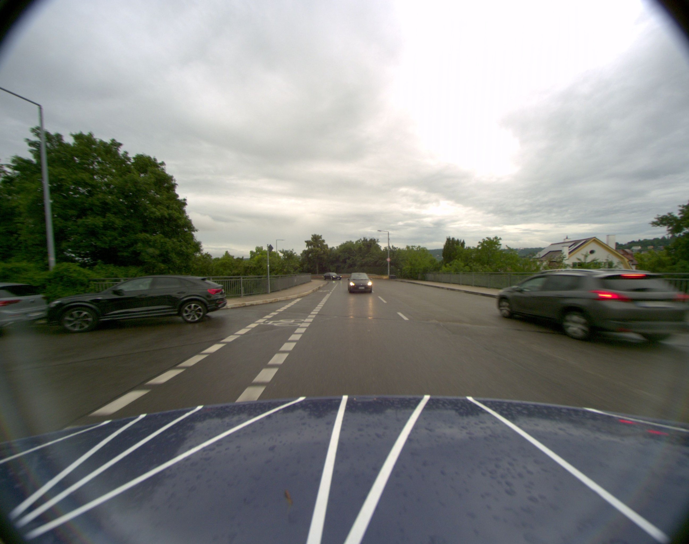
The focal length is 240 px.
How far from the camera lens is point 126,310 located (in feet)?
23.2

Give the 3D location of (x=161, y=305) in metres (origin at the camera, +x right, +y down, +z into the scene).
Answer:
(-5.58, 0.94, 7.33)

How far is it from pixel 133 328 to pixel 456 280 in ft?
79.1

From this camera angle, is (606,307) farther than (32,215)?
No

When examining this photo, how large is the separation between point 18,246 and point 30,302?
9.36m

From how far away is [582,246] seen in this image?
33.1m

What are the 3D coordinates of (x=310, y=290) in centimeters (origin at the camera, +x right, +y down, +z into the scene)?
(-291, 130, 1960)

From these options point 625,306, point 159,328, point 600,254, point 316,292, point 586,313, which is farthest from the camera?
point 600,254

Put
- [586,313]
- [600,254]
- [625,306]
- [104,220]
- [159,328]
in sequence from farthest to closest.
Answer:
1. [600,254]
2. [104,220]
3. [159,328]
4. [586,313]
5. [625,306]

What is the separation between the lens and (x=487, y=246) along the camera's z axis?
3072 cm

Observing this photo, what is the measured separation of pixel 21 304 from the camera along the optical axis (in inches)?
263

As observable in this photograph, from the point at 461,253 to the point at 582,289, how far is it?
3245 centimetres

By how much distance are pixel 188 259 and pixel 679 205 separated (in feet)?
127

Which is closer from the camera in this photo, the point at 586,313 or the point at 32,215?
the point at 586,313

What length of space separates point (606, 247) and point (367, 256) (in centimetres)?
3690

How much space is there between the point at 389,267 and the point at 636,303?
41209mm

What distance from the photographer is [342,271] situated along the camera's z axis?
5846 centimetres

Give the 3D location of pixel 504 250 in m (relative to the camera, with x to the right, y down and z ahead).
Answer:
(20.28, -3.04, 30.97)

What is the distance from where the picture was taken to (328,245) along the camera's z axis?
193 feet

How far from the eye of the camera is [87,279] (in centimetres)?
1018

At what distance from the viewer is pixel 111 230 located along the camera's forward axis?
37.2 feet

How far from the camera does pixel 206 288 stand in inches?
317

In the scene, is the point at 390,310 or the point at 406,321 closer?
the point at 406,321
